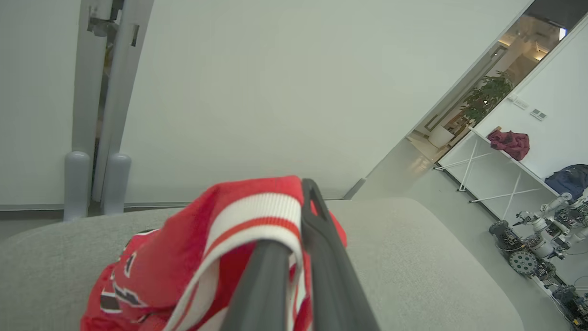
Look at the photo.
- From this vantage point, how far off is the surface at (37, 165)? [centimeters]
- Roughly 42.9 centimetres from the viewpoint.
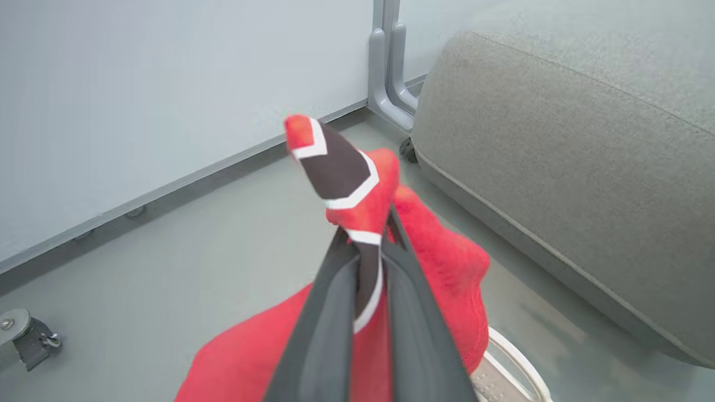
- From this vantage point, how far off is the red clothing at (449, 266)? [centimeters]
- Roughly 13.3 centimetres from the viewpoint.
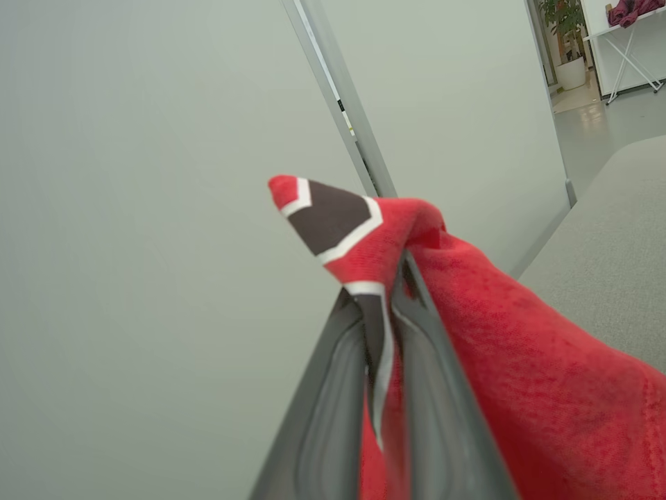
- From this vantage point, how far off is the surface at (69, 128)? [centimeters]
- Roughly 46.6 centimetres from the viewpoint.
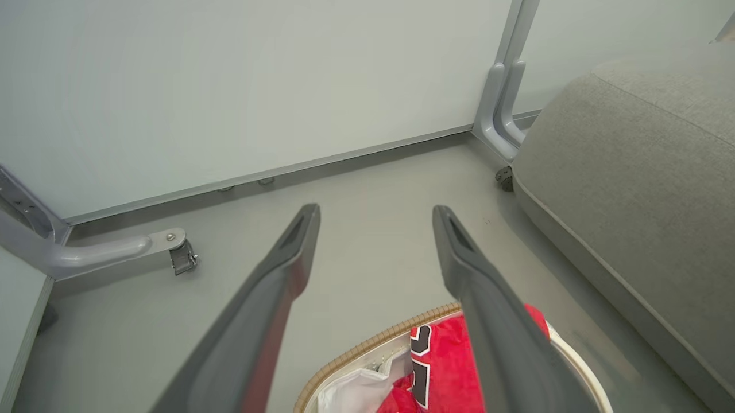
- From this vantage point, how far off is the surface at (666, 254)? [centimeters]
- Roughly 33.5 centimetres from the viewpoint.
